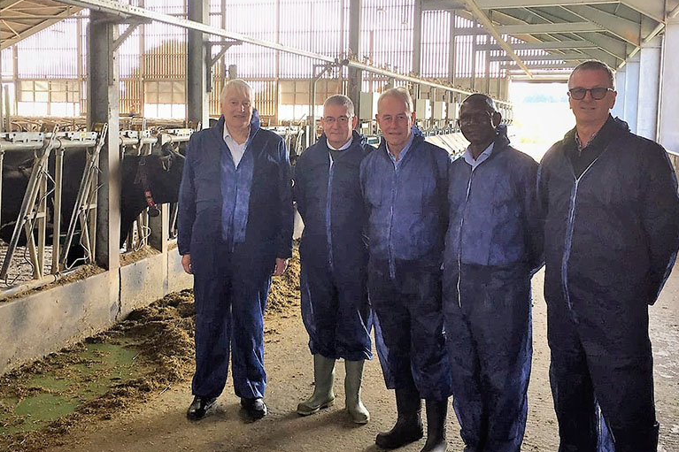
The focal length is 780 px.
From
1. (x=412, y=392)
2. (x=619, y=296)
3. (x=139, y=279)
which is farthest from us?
(x=139, y=279)

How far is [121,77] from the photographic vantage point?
26914mm

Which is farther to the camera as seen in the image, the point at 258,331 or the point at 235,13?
the point at 235,13

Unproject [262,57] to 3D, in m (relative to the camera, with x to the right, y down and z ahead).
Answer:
(-2.66, -5.80, 26.75)

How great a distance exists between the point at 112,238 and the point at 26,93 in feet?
80.6

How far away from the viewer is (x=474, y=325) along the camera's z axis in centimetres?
343

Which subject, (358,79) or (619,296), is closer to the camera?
(619,296)

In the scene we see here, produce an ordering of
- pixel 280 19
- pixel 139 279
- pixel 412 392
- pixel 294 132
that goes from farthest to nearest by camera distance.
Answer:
pixel 280 19, pixel 294 132, pixel 139 279, pixel 412 392

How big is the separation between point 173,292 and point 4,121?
5.39 metres

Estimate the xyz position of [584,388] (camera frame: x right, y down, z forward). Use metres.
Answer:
(0.97, 0.64, 3.13)

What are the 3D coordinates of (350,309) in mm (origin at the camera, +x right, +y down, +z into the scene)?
(55, 446, 4169)

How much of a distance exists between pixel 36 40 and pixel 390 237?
27309 millimetres

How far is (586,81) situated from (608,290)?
798 mm

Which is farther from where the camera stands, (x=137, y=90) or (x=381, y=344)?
(x=137, y=90)

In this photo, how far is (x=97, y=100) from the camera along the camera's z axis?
5.97 meters

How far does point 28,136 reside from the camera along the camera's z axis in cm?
521

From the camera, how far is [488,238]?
11.1ft

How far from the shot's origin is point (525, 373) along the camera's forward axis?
3.45m

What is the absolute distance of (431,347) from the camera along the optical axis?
3725 millimetres

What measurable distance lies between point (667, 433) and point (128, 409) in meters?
2.90

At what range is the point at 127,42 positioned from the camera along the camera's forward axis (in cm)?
2665

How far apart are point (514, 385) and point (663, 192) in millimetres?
1042

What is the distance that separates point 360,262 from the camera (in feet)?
13.6
